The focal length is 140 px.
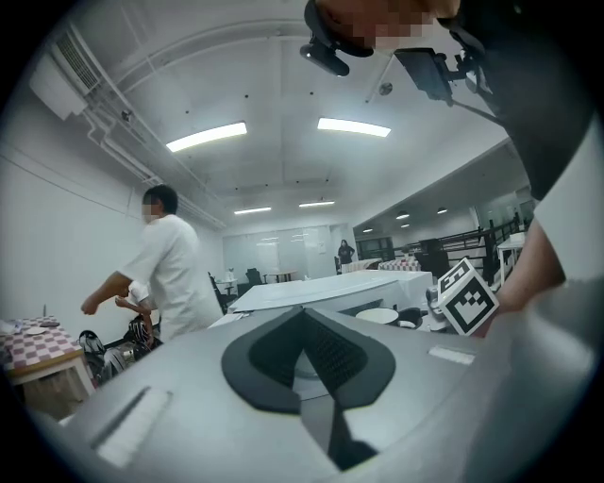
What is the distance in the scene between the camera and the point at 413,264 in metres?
2.104

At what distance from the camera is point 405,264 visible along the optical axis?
2264 mm

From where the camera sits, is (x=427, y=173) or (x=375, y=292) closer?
(x=375, y=292)

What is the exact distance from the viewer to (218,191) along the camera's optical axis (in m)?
4.638

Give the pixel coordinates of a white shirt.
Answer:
[175, 269]

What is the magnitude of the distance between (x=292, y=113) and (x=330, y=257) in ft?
17.300

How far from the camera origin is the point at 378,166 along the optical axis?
4304 mm

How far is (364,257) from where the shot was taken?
19.558 feet

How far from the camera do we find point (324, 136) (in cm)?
299.3

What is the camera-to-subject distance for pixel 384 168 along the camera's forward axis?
13.904 ft

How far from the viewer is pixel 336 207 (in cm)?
634.8

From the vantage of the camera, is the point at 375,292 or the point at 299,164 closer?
the point at 375,292

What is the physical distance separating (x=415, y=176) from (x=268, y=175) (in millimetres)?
4357

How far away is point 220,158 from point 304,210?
389.1cm

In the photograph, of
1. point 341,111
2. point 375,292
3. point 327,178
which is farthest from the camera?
point 327,178

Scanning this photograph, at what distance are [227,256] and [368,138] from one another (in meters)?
6.486

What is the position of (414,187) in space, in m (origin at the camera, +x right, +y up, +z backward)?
(2.980, 1.381, -3.076)

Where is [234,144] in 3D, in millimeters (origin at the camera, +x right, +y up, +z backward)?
(-1602, 2236, -2814)
